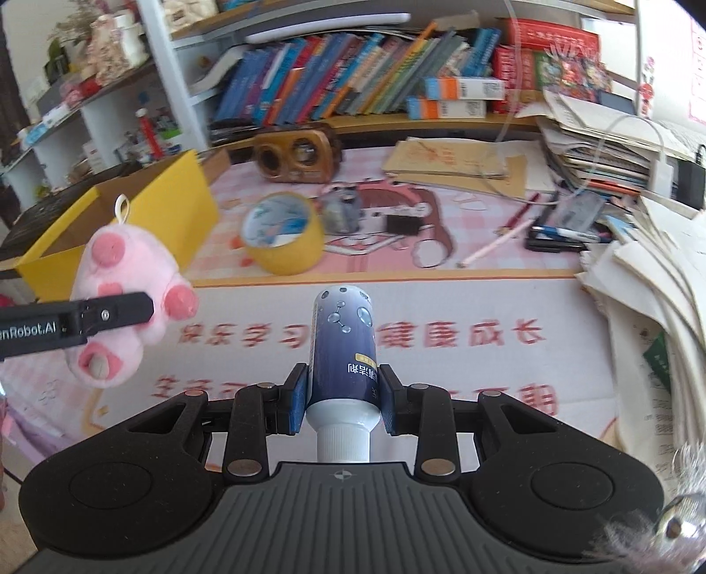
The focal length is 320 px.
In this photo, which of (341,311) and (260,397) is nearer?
(260,397)

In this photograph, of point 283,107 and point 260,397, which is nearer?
point 260,397

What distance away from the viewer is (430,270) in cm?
31.2

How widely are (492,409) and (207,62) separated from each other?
915mm

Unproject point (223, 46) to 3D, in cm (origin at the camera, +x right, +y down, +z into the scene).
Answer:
(-32.3, -68.1, 68.0)

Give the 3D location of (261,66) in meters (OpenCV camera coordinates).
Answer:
(-0.167, -0.481, 0.566)

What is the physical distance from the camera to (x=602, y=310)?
0.730 ft

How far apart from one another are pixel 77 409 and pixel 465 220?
1.607ft

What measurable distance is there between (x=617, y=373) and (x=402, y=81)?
1.990ft

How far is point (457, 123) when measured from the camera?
52.3cm

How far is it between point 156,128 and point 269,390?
1.044 metres

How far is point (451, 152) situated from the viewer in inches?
18.82

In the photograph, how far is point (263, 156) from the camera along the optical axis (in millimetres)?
486

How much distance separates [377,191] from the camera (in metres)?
0.441

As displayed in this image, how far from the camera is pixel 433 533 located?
0.040m

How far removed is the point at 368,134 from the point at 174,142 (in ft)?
1.613

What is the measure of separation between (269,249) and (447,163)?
310 mm

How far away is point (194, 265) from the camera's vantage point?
0.394 meters

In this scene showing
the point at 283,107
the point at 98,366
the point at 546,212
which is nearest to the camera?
the point at 98,366

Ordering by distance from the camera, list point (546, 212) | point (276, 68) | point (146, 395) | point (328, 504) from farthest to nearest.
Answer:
point (276, 68) > point (546, 212) > point (146, 395) > point (328, 504)

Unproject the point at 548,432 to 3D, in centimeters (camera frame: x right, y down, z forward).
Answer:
(5.0, 3.4, 6.3)

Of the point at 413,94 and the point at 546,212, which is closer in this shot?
the point at 546,212

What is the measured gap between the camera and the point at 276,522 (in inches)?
1.68
